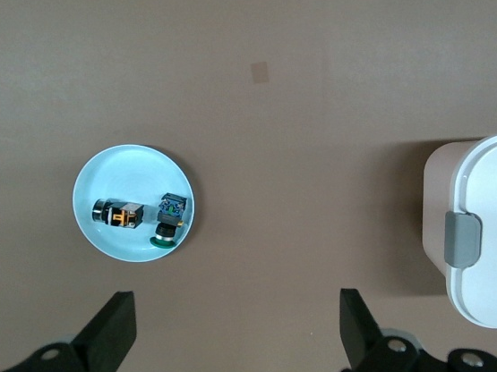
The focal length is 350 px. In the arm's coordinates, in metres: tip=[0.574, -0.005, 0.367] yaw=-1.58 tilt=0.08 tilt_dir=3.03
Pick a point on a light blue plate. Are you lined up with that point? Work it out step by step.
Light blue plate: pixel (138, 174)
Where the gripper would land: (256, 164)
Error right in the picture ≈ -0.184 m
Error up in the picture ≈ -0.011 m
Picture right, in the arm's axes = (cos(yaw), sin(yaw)) = (cos(-1.58), sin(-1.58)) = (-0.009, -1.000)
Picture up, in the arm's axes = (-sin(yaw), cos(yaw)) = (1.000, -0.009)
Move = error right × picture right + error up × picture up = -0.184 × (-0.009, -1.000) + (-0.011) × (1.000, -0.009) = (-0.009, 0.184) m
New position = tip + move = (0.574, -0.005) + (-0.009, 0.184) = (0.565, 0.179) m
Distance to move = √((-0.009)² + 0.184²) = 0.184 m
Lined up (within 0.02 m)? 0.184 ≥ 0.02, so no
